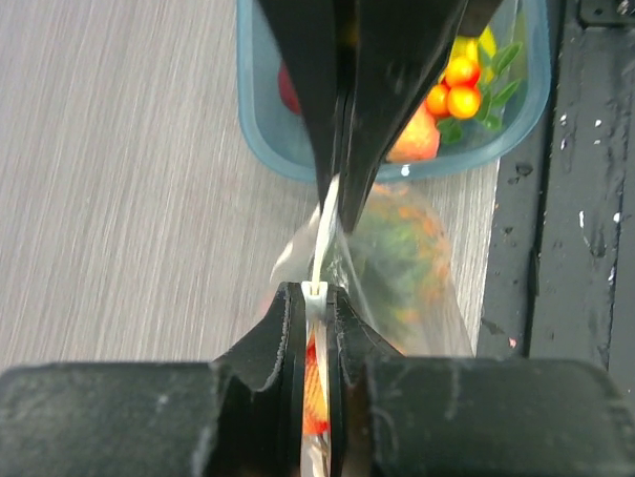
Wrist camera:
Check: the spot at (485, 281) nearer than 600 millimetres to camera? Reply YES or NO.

YES

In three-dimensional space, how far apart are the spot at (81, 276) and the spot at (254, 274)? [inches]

roughly 8.1 inches

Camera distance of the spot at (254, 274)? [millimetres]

roughly 415 millimetres

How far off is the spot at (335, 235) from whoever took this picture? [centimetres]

roughly 15.7 centimetres

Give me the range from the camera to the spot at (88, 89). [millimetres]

roughly 502 millimetres

